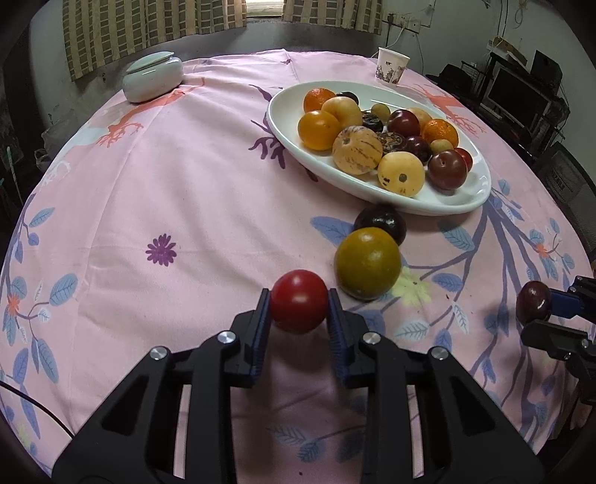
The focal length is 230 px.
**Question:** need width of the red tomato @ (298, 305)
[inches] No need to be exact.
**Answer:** 1 in

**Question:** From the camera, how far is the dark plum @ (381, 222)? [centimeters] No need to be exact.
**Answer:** 14 cm

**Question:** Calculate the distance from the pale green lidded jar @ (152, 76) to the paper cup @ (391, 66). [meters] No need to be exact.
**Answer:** 0.48 m

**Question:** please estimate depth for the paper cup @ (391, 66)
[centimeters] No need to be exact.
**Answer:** 35 cm

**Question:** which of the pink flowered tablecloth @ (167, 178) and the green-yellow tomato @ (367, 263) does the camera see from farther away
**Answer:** The pink flowered tablecloth

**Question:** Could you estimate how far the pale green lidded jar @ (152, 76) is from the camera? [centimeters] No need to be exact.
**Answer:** 29 cm

